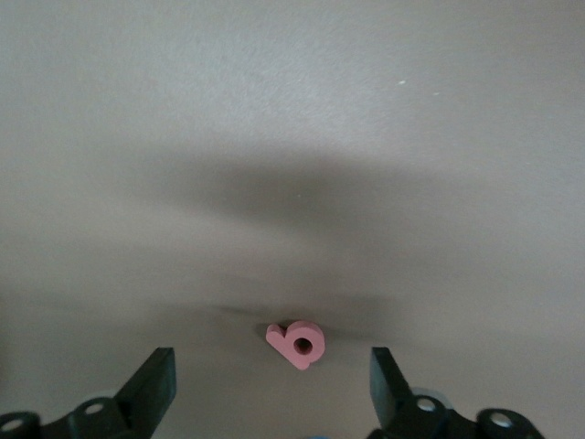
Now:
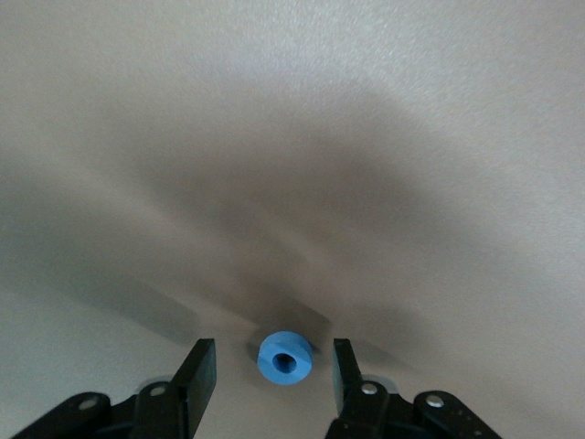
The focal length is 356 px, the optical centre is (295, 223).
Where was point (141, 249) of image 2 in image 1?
[200, 418]
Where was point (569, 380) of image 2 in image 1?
[514, 405]
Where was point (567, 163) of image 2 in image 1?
[437, 282]
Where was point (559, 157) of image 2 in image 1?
[431, 280]
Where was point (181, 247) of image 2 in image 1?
[225, 408]
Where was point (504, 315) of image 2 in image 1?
[448, 379]
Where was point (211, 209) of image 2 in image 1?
[235, 380]
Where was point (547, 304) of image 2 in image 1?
[472, 362]
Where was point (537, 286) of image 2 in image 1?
[460, 354]
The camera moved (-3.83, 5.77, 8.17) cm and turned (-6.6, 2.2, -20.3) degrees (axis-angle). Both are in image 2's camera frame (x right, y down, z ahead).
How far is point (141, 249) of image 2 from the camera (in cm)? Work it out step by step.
In image 1: (200, 418)
Lens distortion: small
With the camera's turn undone = (200, 418) rotated by (6.6, -2.2, 20.3) degrees = (137, 326)
Disparity in y = 326 − 249 = 77 px
Pixels from centre = 326 − 223 = 103 px
Depth = (focal length × move down − pixels from centre × move ahead) / disparity = (356 × 5.77 − 103 × 8.17) / 77 = (2054.12 − 841.51) / 77 = 1212.61 / 77 = 15.7 cm
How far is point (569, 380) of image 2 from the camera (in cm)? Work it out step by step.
In image 1: (514, 405)
Lens distortion: small
With the camera's turn undone = (514, 405) rotated by (6.6, -2.2, 20.3) degrees = (420, 410)
Disparity in x = 420 − 569 = -149 px
Pixels from centre = 420 − 295 = 125 px
Depth = (focal length × move right − pixels from centre × move ahead) / disparity = (356 × (-3.83) − 125 × 8.17) / (-149) = (-1363.48 − 1021.25) / (-149) = -2384.73 / (-149) = 16.0 cm
